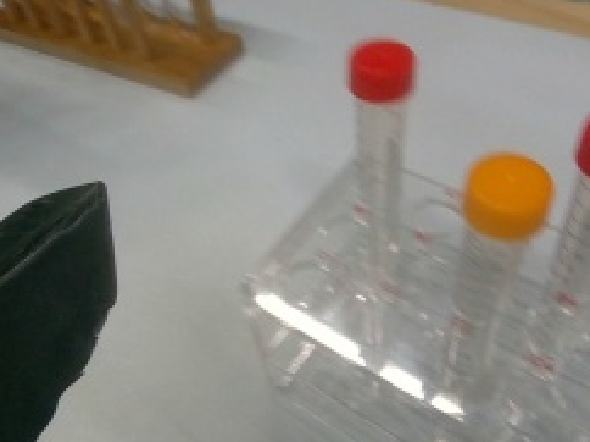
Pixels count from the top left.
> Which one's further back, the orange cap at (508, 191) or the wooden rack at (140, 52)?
the wooden rack
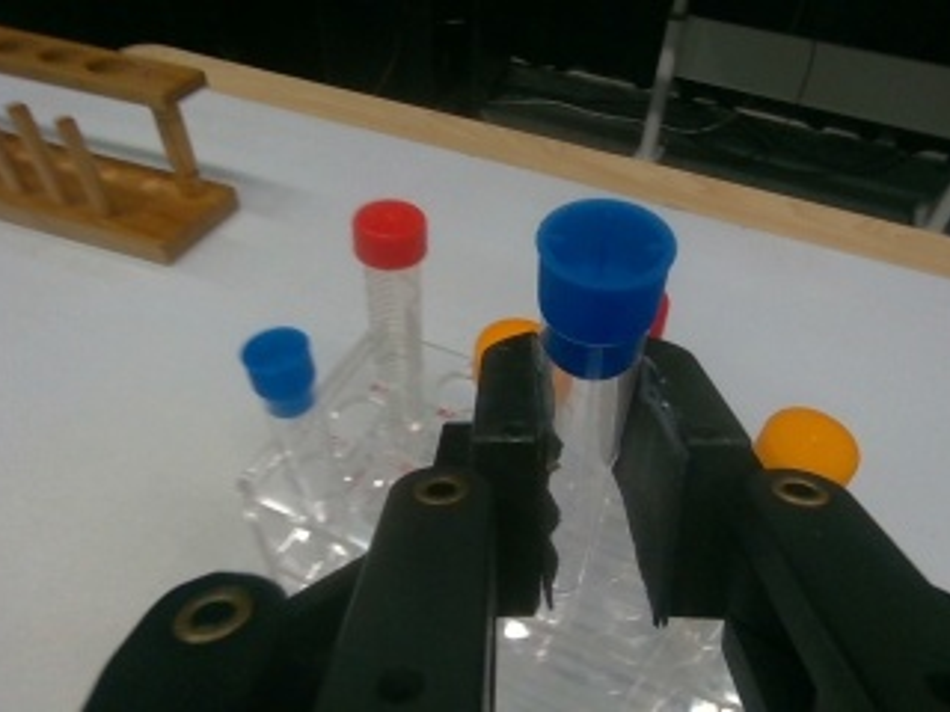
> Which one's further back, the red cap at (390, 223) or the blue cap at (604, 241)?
the red cap
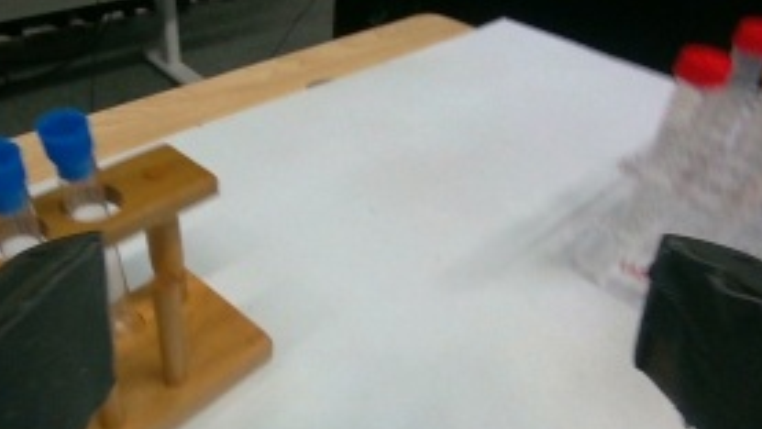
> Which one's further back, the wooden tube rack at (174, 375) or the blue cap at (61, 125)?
the wooden tube rack
